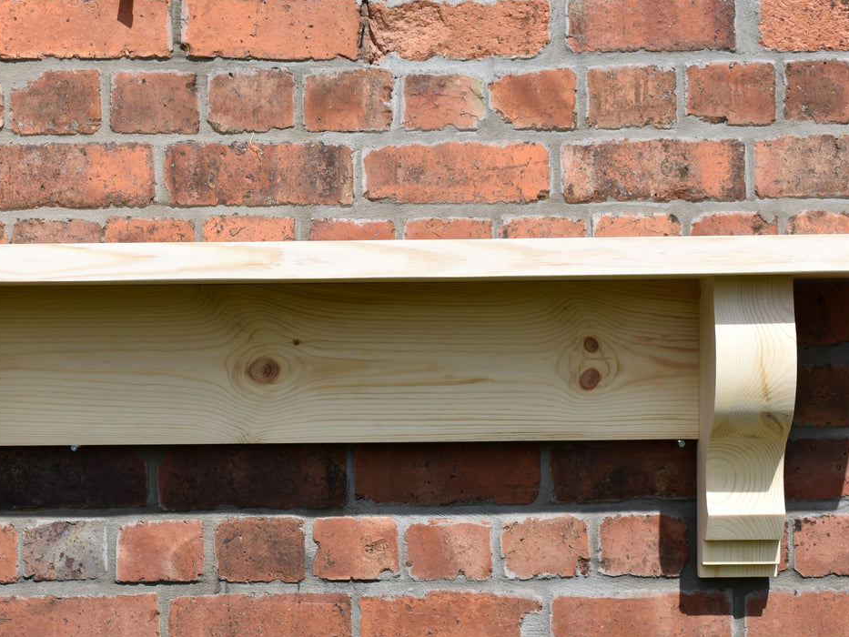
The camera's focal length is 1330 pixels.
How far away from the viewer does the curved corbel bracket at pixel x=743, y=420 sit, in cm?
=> 142.2 cm
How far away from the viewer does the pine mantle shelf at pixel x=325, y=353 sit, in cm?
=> 146.6 cm
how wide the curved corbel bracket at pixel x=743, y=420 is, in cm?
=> 9.6 cm
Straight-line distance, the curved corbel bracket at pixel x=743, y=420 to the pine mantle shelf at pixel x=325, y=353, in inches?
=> 18.0 in
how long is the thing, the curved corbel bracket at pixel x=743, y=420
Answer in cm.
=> 32.3 cm
